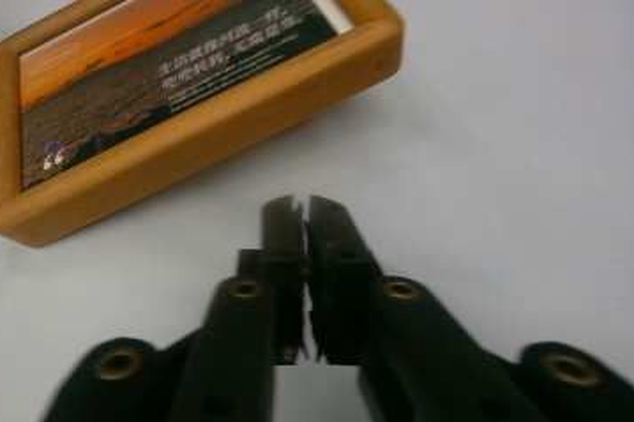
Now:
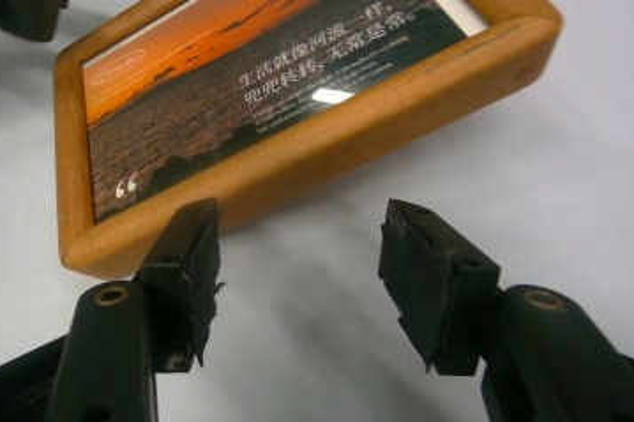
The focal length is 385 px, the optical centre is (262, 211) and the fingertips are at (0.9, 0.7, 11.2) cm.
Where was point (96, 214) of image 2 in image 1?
[23, 184]
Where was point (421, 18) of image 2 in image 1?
[307, 21]
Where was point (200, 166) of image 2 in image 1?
[120, 139]
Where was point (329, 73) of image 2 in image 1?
[233, 63]
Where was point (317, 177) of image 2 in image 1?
[221, 149]
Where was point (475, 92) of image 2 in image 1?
[345, 79]
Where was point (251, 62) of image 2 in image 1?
[170, 55]
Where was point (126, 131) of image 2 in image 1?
[56, 113]
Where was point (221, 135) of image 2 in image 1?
[140, 114]
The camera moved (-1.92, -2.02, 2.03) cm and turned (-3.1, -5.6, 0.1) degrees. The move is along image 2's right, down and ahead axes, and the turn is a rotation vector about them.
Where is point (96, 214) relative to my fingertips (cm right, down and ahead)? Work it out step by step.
Match in image 1: (23, 184)
Lens distortion: small
With the camera's turn undone = (23, 184) rotated by (3.1, 5.6, -0.1) degrees = (71, 165)
Parallax in y = 165 - 214 = -49 px
Pixels from centre = 165 - 211 = -46 px
Depth = (focal length * move down - pixels from centre * move ahead) / parallax = (385 * (-2.02) - (-46) * 2.03) / (-49) = (-777.7 - (-93.38)) / (-49) = -684.32 / (-49) = 14.0 cm
Right of the camera = (x - centre x) * depth / focal length = (96 - 262) * 14.0 / 385 = -6.0 cm
Down from the camera = (y - centre y) * depth / focal length = (214 - 211) * 14.0 / 385 = 0.1 cm
From the fingertips = (right, down, depth) - fingertips = (-6.0, 0.1, 14.0) - (0.9, 0.7, 11.2) = (-6.9, -0.6, 2.8) cm
Would the fingertips close on that exact spot? no
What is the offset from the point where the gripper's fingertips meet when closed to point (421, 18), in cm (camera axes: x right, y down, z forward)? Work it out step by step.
Match in image 1: (307, 21)
Lens distortion: small
With the camera's turn undone = (307, 21) rotated by (3.1, 5.6, -0.1) degrees = (347, -9)
Parallax in x = 347 - 421 = -74 px
Pixels from centre = 347 - 262 = 85 px
Depth = (focal length * move right - pixels from centre * move ahead) / parallax = (385 * (-1.92) - 85 * 2.03) / (-74) = (-739.2 - 172.55) / (-74) = -911.75 / (-74) = 12.3 cm
Right of the camera = (x - centre x) * depth / focal length = (421 - 262) * 12.3 / 385 = 5.1 cm
Down from the camera = (y - centre y) * depth / focal length = (18 - 211) * 12.3 / 385 = -6.2 cm
From the fingertips = (right, down, depth) - fingertips = (5.1, -6.2, 12.3) - (0.9, 0.7, 11.2) = (4.2, -6.9, 1.1) cm
Would the fingertips close on that exact spot? no
